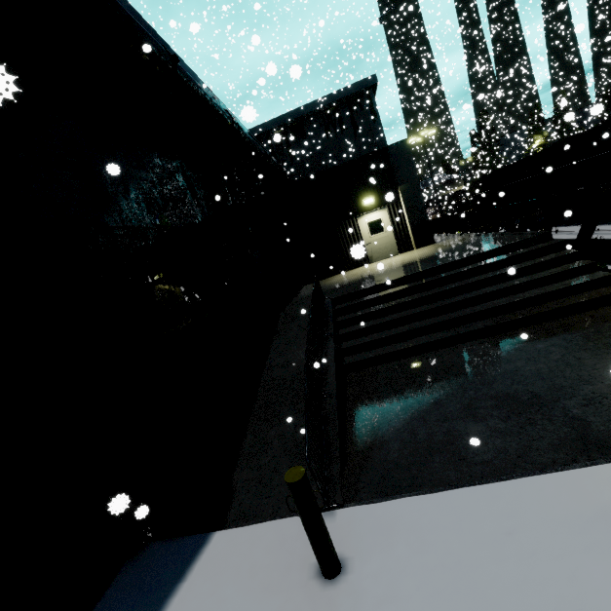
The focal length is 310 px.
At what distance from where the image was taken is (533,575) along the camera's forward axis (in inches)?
102

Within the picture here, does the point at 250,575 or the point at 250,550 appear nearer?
the point at 250,575

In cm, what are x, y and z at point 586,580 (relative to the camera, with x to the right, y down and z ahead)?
(221, 216, 244)

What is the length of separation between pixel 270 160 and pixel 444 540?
61.9ft

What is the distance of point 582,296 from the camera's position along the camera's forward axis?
7.01m

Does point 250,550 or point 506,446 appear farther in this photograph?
point 506,446

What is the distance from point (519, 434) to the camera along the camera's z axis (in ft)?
13.6

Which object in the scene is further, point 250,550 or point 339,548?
point 250,550

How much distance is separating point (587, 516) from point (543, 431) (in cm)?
133

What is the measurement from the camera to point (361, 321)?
9.07 m

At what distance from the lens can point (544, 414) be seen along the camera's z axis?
14.2 feet

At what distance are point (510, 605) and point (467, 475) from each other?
1442 mm

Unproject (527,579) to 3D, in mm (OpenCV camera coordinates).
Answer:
(1838, 2263, 2569)

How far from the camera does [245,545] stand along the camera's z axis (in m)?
3.82

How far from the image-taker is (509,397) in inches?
194

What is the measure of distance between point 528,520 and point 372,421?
8.84 ft

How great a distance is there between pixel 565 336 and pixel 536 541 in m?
4.70

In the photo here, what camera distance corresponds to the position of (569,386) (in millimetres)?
4716

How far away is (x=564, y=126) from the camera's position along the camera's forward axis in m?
65.6

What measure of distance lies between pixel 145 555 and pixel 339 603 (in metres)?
2.86

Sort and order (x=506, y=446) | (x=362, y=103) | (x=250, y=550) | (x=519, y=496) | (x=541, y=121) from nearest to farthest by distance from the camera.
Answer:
(x=519, y=496) → (x=250, y=550) → (x=506, y=446) → (x=362, y=103) → (x=541, y=121)

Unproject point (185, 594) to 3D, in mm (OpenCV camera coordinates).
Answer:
(-1326, 3196, 3437)

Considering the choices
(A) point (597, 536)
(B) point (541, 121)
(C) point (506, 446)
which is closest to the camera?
(A) point (597, 536)
